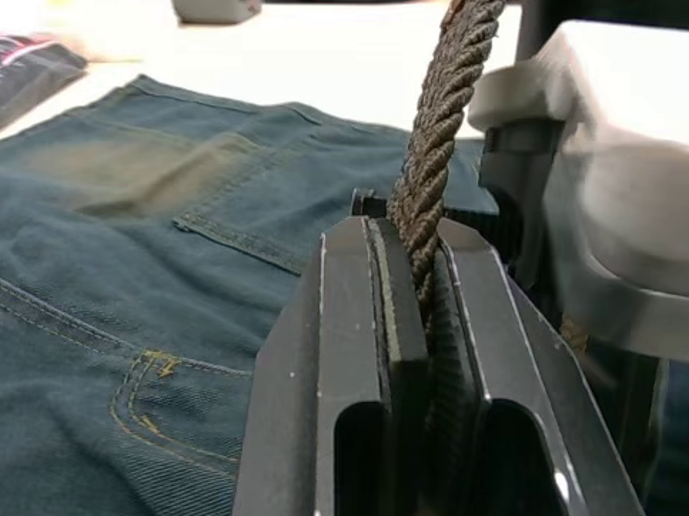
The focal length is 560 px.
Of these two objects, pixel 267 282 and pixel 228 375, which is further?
pixel 267 282

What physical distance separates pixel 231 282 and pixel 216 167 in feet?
0.439

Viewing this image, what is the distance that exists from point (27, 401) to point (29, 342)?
0.035 meters

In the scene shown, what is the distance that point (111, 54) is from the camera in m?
0.634

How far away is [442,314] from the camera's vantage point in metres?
0.069

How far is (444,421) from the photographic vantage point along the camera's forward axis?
6.6 cm

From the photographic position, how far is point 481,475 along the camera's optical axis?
63mm

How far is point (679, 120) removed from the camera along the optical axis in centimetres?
6.6

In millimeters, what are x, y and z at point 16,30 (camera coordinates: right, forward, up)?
(-371, 624, 257)

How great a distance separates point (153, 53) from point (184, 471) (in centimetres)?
57.3

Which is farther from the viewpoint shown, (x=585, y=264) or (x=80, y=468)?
(x=80, y=468)

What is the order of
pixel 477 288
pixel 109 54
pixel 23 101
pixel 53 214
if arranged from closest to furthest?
pixel 477 288 < pixel 53 214 < pixel 23 101 < pixel 109 54

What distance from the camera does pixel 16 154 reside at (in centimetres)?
42.8

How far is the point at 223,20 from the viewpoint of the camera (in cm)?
72.7

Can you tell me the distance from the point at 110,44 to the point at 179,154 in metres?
0.310

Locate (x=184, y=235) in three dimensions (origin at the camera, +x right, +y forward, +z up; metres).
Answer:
(-0.090, 0.317, 0.013)

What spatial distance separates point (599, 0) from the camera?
0.128 m
